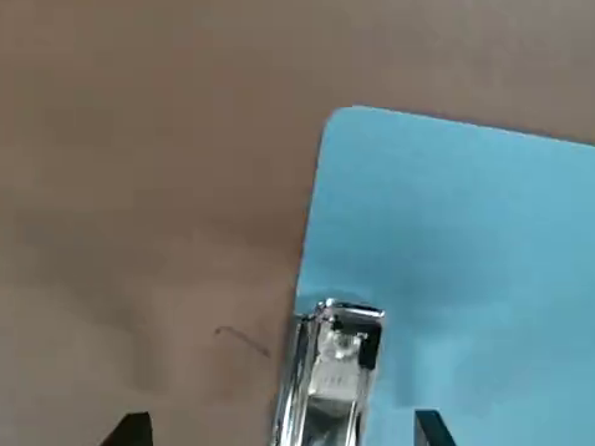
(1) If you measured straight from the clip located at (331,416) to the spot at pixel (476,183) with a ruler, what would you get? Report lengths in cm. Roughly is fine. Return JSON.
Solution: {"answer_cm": 9}
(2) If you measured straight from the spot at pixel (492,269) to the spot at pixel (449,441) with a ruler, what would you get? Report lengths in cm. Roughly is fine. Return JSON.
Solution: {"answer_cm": 6}
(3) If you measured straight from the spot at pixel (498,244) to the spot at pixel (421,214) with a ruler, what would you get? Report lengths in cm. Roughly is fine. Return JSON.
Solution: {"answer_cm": 3}
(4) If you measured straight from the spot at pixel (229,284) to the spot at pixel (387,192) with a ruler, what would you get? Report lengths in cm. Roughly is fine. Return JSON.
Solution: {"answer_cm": 6}
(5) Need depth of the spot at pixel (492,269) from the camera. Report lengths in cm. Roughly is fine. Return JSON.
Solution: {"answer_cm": 15}
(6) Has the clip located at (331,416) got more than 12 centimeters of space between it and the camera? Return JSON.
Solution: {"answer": true}
